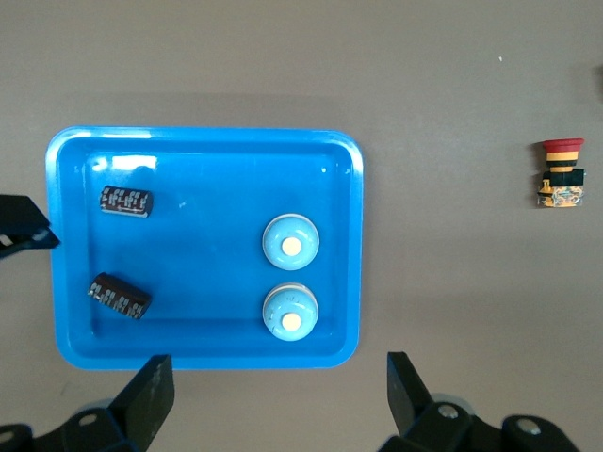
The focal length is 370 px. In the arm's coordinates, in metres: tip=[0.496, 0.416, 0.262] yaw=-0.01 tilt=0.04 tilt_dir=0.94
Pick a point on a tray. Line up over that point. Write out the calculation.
Tray: at (219, 183)
Spot straight below the gripper: (286, 265)
Error right in the picture: about -0.075 m
Error up in the picture: about 0.089 m
Picture right, in the arm's axes = (cos(yaw), sin(yaw)) = (cos(-0.01), sin(-0.01)) = (1.000, -0.010)
Picture up, in the arm's axes = (-sin(yaw), cos(yaw)) = (0.010, 1.000)
Move = error right * picture right + error up * picture up = -0.075 * (1.000, -0.010) + 0.089 * (0.010, 1.000) = (-0.074, 0.090) m
Goal = tip + move = (0.496, 0.416) + (-0.074, 0.090) = (0.422, 0.506) m
Distance to move = sqrt((-0.074)^2 + 0.090^2) = 0.117 m
Lined up to begin with (within 0.02 m)? 0.117 >= 0.02, so no
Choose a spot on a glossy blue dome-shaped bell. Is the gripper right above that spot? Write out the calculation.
Glossy blue dome-shaped bell: at (289, 240)
Spot straight below the gripper: (286, 265)
Error right in the picture: about 0.004 m
Error up in the picture: about 0.028 m
Picture right, in the arm's axes = (cos(yaw), sin(yaw)) = (cos(-0.01), sin(-0.01)) = (1.000, -0.010)
Picture up, in the arm's axes = (-sin(yaw), cos(yaw)) = (0.010, 1.000)
Move = error right * picture right + error up * picture up = 0.004 * (1.000, -0.010) + 0.028 * (0.010, 1.000) = (0.004, 0.028) m
Goal = tip + move = (0.496, 0.416) + (0.004, 0.028) = (0.500, 0.444) m
Distance to move = sqrt(0.004^2 + 0.028^2) = 0.028 m
Lined up (within 0.02 m)? 0.028 >= 0.02, so no
